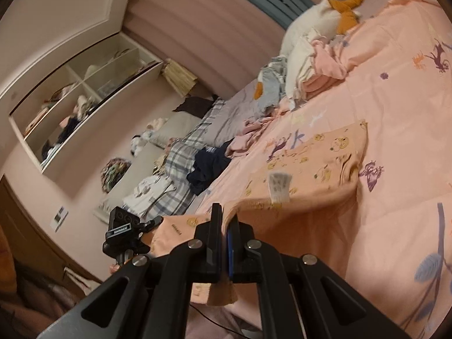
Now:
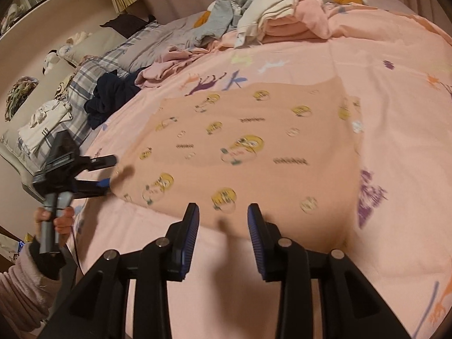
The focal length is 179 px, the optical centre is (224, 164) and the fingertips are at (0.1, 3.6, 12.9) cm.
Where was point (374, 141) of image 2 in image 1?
[375, 143]
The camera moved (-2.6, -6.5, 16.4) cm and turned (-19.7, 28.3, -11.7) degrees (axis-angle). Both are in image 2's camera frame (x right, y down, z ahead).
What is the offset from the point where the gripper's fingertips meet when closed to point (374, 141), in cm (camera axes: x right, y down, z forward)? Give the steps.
Match in image 1: (375, 143)
Lens distortion: too large to triangulate
Depth by eye ≈ 14.8 cm
Right of the camera ≈ 16.9 cm
Down from the camera ≈ -2.5 cm
From the fingertips = (right, down, depth) − fingertips = (16.9, -2.5, 14.8) − (0.1, 3.6, 12.9) = (16.8, -6.1, 1.9) cm
Between the fingers? no
